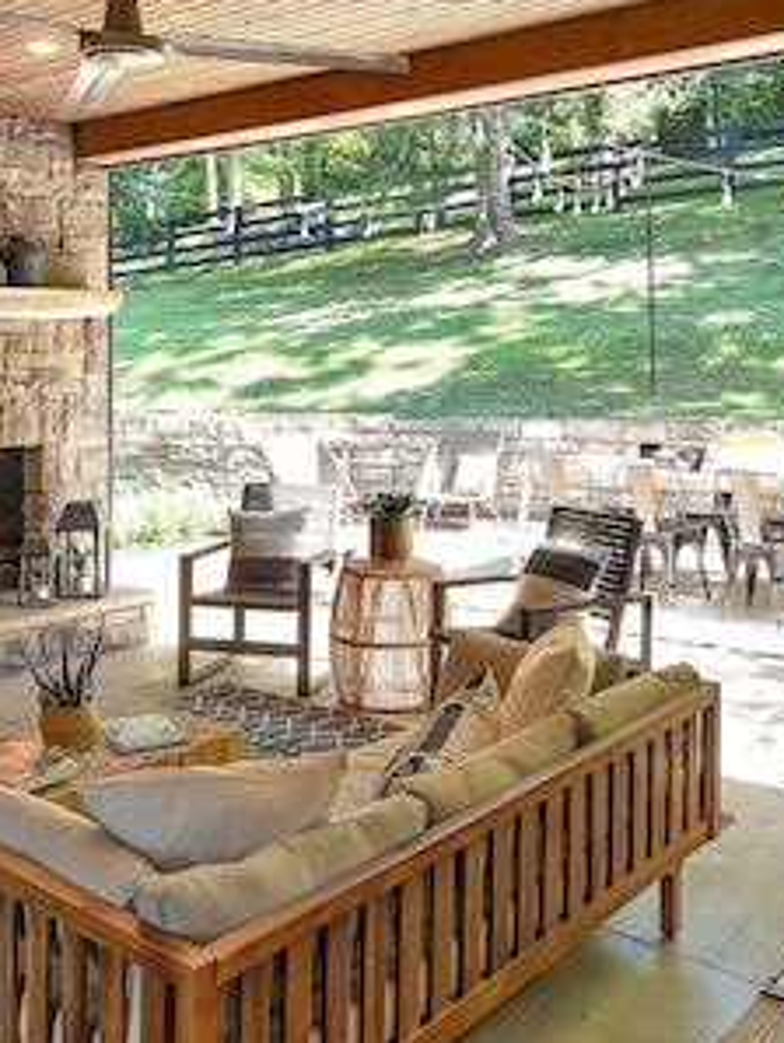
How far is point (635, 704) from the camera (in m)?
2.97
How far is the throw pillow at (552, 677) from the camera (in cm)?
297.5
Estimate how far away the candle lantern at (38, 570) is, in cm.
617.2
